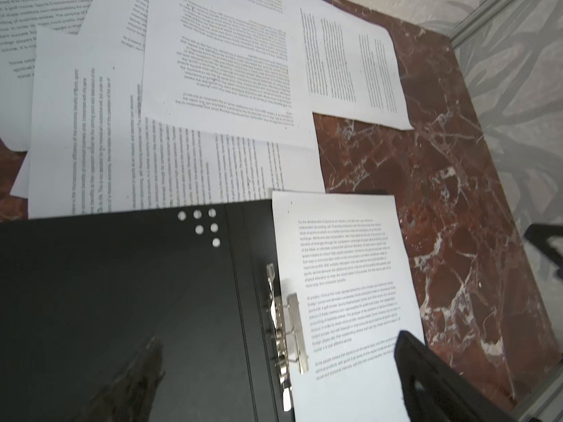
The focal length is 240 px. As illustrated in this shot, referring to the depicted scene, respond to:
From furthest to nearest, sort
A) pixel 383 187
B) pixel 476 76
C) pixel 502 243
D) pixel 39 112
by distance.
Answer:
pixel 476 76, pixel 502 243, pixel 383 187, pixel 39 112

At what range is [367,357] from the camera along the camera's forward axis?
287 mm

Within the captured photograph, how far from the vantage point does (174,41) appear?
0.273 m

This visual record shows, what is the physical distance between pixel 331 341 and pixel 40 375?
255 mm

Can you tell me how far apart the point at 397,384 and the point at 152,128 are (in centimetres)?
39.8

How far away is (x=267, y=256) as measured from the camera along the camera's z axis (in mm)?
264

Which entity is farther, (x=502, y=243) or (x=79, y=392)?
(x=502, y=243)

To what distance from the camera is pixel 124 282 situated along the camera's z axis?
20.3cm

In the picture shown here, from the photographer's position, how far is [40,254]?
18.5cm

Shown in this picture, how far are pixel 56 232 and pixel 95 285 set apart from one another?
51 millimetres

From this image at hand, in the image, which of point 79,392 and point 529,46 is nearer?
point 79,392

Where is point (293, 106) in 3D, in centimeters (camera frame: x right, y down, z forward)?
(1.7, -13.6, 32.8)

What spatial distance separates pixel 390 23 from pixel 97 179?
58.6 cm

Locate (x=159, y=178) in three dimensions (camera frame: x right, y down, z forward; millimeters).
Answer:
(-122, -30, 235)

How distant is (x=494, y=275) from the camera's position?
17.41 inches

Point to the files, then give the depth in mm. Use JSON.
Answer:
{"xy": [226, 69], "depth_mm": 296}

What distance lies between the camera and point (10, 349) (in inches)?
6.57

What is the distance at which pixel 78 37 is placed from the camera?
0.232m

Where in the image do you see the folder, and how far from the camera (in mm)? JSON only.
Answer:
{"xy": [87, 292], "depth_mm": 192}
